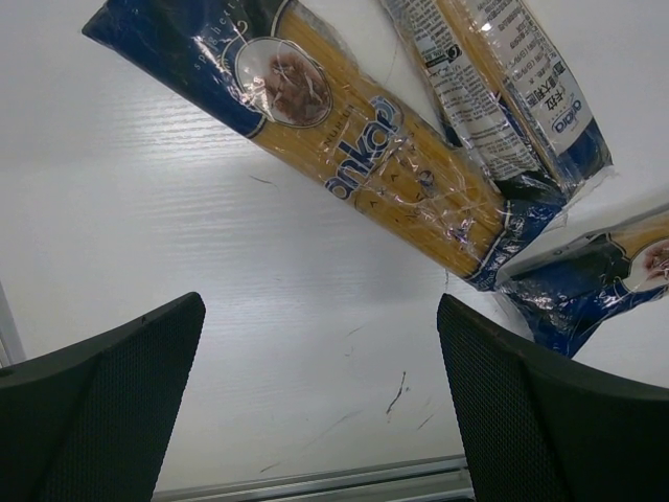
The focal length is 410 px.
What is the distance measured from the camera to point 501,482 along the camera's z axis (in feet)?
0.29

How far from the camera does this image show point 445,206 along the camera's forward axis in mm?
243

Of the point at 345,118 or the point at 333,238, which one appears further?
the point at 333,238

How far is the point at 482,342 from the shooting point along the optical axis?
10.1 centimetres

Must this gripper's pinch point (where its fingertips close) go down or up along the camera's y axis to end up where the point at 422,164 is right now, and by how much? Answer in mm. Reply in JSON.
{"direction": "up", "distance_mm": 68}

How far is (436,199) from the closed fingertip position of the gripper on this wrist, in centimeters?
12.3

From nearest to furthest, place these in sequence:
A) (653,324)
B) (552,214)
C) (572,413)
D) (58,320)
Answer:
(572,413)
(552,214)
(58,320)
(653,324)

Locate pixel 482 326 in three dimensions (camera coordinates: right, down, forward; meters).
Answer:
(0.039, 0.019, 0.108)

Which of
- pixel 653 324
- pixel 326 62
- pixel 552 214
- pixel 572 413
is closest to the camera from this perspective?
pixel 572 413

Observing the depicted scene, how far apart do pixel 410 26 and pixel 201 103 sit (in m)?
0.12

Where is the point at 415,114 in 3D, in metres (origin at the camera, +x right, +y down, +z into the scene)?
(0.047, -0.081, 0.238)

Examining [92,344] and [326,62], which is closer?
[92,344]

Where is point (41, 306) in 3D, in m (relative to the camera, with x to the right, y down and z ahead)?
(-0.198, 0.035, 0.275)

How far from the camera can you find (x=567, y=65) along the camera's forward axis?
0.793 ft

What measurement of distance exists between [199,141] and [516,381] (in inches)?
9.00

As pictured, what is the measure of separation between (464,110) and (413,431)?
0.25m

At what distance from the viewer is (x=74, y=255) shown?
26.6cm

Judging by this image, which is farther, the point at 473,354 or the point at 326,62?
the point at 326,62

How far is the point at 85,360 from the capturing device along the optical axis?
8.3 centimetres

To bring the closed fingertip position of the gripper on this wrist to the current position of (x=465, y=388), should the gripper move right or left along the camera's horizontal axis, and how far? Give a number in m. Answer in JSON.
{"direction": "right", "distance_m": 0.042}

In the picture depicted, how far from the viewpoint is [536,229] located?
248 millimetres

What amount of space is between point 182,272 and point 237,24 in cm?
15.6

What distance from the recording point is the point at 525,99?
232mm

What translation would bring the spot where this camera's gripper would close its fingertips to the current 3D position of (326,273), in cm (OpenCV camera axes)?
(0.1, -0.4, 13.8)

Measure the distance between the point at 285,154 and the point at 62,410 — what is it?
18.4cm

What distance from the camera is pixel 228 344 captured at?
297mm

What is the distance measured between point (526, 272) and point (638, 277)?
7.1 cm
